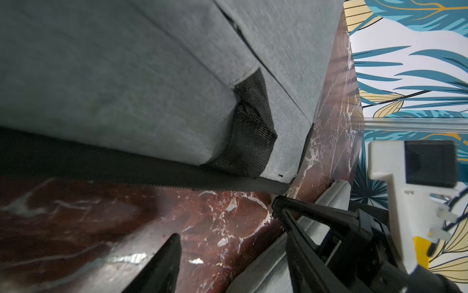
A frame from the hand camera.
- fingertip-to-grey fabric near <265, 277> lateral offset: right by 3 cm
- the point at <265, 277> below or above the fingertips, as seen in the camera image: below
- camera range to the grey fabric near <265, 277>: 16 cm
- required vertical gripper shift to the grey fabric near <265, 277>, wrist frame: down by 9 cm
